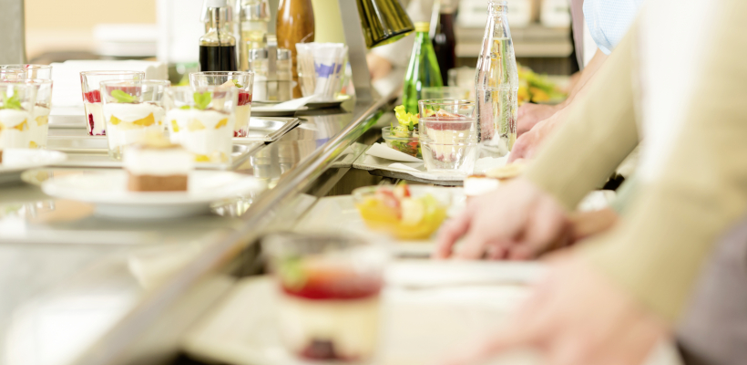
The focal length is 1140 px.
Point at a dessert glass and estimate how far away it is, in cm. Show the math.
Location: (132, 111)
Opposite edges: (109, 156), (150, 80)
Span in pixels = sqrt((150 - 109)^2 + (156 - 80)^2) = 86 px
Real span ≈ 9.9 cm
Distance = focal length * real span / span in pixels = 1140 * 9.9 / 86 = 131.2 cm
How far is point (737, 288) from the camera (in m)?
1.062
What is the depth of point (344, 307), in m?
0.878
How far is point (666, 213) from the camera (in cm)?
92.9
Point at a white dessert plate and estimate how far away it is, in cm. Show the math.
Location: (149, 202)
Opposite edges: (46, 192), (260, 189)
Span in pixels = sqrt((260 - 46)^2 + (192 - 189)^2) = 214 px
Real span ≈ 20.4 cm
Distance = focal length * real span / span in pixels = 1140 * 20.4 / 214 = 108.7 cm
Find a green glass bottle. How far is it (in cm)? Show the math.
Location: (420, 68)
Opposite edges: (413, 113), (428, 23)
Span in pixels = sqrt((428 - 413)^2 + (113 - 23)^2) = 91 px
Real span ≈ 17.4 cm
Distance = focal length * real span / span in pixels = 1140 * 17.4 / 91 = 218.0 cm
